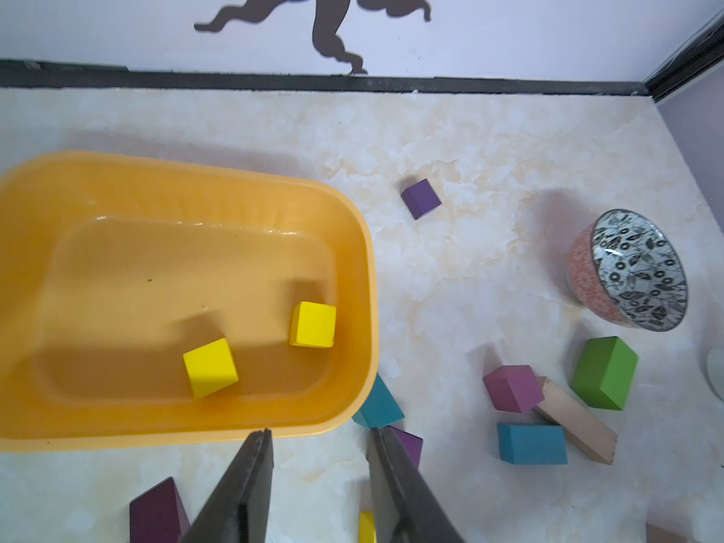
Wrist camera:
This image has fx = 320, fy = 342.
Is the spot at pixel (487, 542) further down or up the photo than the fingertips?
down
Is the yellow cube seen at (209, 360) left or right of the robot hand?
left
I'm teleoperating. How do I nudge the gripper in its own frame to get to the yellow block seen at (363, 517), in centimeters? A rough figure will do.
right: 3 centimeters, down: 18 centimeters and forward: 7 centimeters
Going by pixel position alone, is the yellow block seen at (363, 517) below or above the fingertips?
below
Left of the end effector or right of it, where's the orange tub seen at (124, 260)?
left
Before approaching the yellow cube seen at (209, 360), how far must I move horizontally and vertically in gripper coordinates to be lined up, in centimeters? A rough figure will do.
left: 7 centimeters and down: 6 centimeters
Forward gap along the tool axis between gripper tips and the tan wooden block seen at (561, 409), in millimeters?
around 148 millimeters
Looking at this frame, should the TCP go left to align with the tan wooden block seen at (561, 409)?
no
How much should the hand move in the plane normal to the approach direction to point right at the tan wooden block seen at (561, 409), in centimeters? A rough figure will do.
right: 23 centimeters and down: 16 centimeters
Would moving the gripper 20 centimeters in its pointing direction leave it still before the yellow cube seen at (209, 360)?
no
